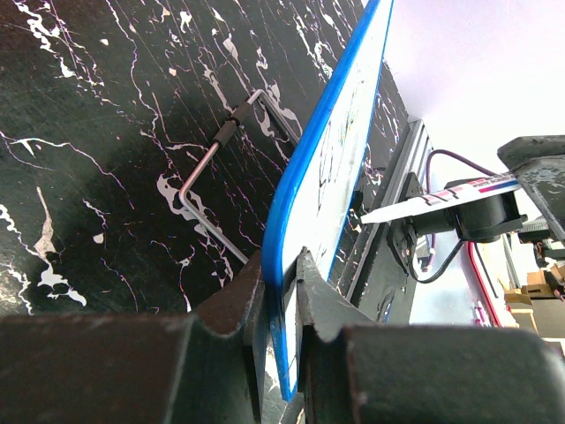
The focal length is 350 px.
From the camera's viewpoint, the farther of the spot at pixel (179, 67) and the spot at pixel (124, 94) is the spot at pixel (179, 67).
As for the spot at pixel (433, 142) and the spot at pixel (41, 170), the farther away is the spot at pixel (433, 142).
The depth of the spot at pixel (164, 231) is 222 millimeters.
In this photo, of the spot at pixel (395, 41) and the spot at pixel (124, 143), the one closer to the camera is the spot at pixel (124, 143).
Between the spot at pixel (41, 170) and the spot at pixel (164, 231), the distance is 75 millimeters.
